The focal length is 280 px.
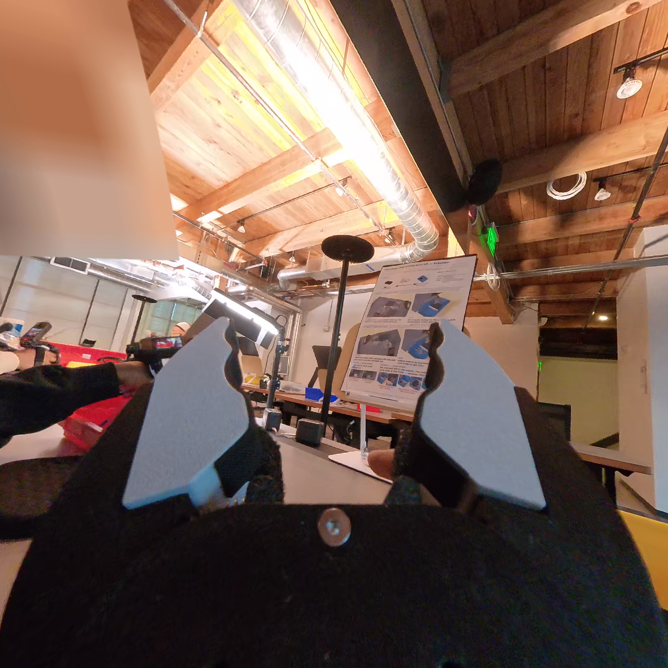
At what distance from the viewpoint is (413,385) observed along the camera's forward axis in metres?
0.654

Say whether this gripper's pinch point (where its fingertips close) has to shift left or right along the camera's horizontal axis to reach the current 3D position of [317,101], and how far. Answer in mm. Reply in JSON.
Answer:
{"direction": "left", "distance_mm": 105}

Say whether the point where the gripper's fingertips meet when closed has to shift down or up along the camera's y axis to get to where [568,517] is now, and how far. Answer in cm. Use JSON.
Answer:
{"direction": "down", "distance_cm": 4.4}

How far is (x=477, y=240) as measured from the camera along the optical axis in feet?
11.242

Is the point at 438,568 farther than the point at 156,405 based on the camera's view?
No

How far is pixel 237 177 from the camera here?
12.653 feet

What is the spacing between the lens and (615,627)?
42 millimetres

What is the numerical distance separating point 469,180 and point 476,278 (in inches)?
65.36

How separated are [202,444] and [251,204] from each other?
16.380ft

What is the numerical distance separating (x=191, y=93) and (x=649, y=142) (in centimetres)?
408.5

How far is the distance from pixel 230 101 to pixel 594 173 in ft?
12.516

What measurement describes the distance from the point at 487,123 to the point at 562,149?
0.770 meters

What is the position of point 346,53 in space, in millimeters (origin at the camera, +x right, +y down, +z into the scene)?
(95, -2089, 2089)

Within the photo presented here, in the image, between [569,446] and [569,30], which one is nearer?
[569,446]

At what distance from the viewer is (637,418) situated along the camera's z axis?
366.7 centimetres

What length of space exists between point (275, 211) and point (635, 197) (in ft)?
15.026

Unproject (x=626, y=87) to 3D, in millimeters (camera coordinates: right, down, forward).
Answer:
(2064, -1739, 1980)

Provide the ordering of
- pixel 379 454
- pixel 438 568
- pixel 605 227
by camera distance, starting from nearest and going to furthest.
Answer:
pixel 438 568, pixel 379 454, pixel 605 227

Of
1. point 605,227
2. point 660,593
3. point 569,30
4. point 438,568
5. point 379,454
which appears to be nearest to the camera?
point 438,568

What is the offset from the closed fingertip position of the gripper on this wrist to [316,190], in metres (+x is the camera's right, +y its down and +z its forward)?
(-0.238, -1.974, 3.726)

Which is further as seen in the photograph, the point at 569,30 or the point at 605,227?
the point at 605,227

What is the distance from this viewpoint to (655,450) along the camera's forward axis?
320.6 cm

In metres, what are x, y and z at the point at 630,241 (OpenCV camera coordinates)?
(4.145, -1.284, 3.912)

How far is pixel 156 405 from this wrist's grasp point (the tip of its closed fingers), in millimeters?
87

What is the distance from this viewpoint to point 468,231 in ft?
9.683

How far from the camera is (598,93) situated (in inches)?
88.26

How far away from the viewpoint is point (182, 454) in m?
0.066
